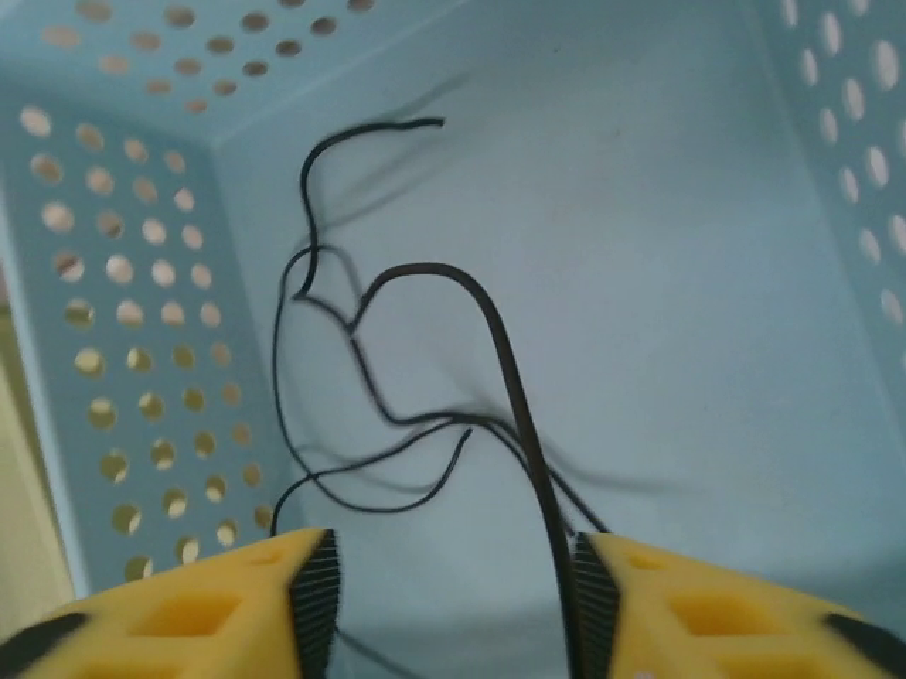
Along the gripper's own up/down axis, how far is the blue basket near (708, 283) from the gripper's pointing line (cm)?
1.9 cm up
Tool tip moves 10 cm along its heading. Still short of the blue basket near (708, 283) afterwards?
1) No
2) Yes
1
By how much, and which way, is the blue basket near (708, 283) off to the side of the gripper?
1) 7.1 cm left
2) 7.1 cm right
2
